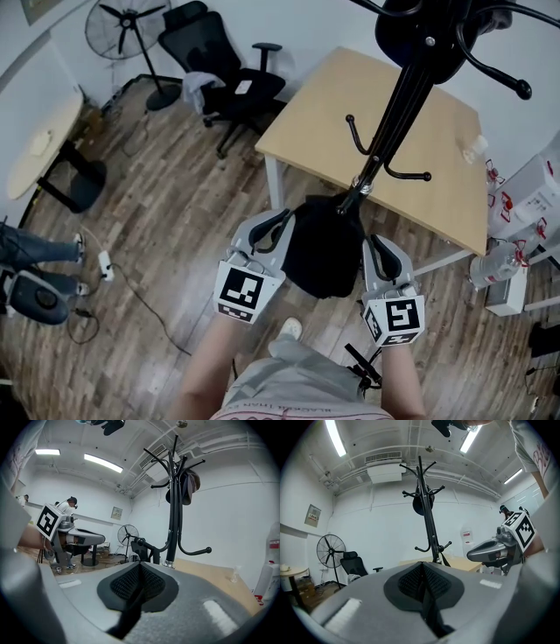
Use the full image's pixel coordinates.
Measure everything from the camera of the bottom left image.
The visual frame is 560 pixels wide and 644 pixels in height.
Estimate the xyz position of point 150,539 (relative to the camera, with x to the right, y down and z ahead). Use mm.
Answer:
(293, 274, 1845)

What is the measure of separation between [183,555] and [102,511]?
9.666ft

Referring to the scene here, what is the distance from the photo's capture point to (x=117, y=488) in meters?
2.414

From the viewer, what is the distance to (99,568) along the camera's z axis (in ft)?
4.500

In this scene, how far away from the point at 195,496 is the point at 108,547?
3.166m

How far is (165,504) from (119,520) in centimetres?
200.8

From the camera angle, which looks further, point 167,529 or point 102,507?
point 102,507

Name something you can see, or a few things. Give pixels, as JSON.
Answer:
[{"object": "black strap", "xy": [127, 614]}]

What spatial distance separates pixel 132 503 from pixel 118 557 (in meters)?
2.539

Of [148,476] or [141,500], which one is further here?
[141,500]

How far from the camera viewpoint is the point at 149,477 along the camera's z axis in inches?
77.94

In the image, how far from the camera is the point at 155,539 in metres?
1.723

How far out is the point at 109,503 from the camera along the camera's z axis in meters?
2.504

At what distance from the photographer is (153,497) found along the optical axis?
2.050m

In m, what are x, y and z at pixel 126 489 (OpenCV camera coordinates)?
(-0.611, -1.754, 2.539)

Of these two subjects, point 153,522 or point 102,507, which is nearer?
point 153,522

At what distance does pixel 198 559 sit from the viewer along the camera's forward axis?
843 millimetres

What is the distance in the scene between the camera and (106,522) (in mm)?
2498
